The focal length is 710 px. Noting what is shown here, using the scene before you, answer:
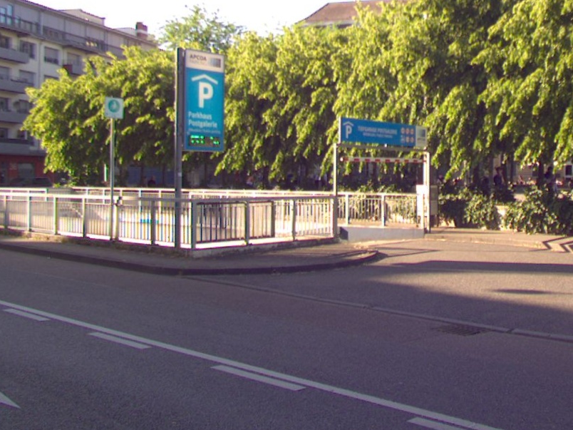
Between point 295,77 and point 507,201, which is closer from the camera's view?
point 507,201

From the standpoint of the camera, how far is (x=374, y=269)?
12.5 meters

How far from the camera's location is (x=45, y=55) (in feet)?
244

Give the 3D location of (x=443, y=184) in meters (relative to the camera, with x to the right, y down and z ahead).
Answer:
(5.09, -0.96, 22.56)

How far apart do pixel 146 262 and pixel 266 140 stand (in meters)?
15.1

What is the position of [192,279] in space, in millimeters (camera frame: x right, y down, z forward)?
(-1517, 1017, 12021)

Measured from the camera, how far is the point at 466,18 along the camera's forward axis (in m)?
19.3

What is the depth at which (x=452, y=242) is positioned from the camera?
18.4 m

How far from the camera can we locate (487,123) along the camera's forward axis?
1789 centimetres

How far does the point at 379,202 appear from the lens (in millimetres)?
24282

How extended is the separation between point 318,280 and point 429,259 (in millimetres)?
3346

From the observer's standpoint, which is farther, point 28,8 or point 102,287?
point 28,8

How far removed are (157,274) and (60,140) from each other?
2575 centimetres

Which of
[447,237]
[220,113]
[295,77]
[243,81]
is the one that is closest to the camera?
[220,113]

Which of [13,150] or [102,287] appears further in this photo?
[13,150]

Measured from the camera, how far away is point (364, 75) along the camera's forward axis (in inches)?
846

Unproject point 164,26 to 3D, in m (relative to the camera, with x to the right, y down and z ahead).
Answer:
(-9.06, -13.81, 53.79)

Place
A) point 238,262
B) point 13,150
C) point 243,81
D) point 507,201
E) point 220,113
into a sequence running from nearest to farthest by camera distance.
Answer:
point 238,262 → point 220,113 → point 507,201 → point 243,81 → point 13,150

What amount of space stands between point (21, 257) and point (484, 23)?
43.1ft

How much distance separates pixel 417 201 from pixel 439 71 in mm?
4876

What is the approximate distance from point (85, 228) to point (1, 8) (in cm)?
5914

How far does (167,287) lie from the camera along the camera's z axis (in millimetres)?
11199

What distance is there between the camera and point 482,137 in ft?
60.1
